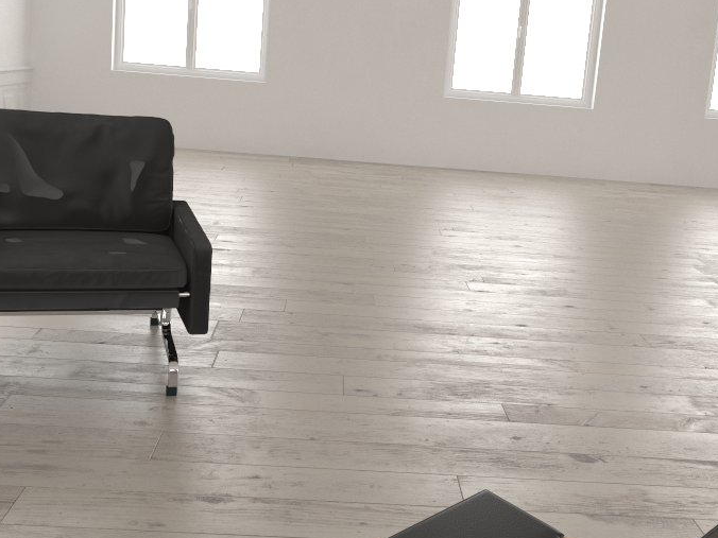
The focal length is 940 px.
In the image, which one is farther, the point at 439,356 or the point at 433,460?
the point at 439,356

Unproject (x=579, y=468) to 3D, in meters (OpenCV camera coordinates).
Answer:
(0.75, 0.68, 3.21)

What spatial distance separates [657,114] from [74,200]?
8.50 meters

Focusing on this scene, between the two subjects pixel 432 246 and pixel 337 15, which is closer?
pixel 432 246

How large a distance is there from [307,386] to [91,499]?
1152mm

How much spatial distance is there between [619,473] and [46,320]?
2.61 m

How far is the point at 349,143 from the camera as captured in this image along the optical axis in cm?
1089

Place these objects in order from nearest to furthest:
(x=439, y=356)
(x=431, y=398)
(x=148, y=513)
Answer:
(x=148, y=513) → (x=431, y=398) → (x=439, y=356)

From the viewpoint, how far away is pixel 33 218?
392cm

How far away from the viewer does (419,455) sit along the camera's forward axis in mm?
3221

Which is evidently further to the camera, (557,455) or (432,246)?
(432,246)

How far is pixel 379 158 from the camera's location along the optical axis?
10937 millimetres

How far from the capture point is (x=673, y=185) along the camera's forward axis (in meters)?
11.0

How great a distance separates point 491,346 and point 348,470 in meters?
1.54

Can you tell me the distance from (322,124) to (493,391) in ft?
24.1

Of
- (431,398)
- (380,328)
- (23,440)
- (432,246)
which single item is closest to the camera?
(23,440)

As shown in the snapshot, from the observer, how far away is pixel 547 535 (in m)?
1.95

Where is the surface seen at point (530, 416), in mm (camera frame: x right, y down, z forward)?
(661, 566, 3631)

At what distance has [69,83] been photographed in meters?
10.7

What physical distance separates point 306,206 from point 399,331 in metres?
3.33

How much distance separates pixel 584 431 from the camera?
3524mm

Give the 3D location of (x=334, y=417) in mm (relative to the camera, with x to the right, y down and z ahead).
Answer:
(-90, 543, 3492)

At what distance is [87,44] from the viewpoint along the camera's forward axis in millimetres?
10567
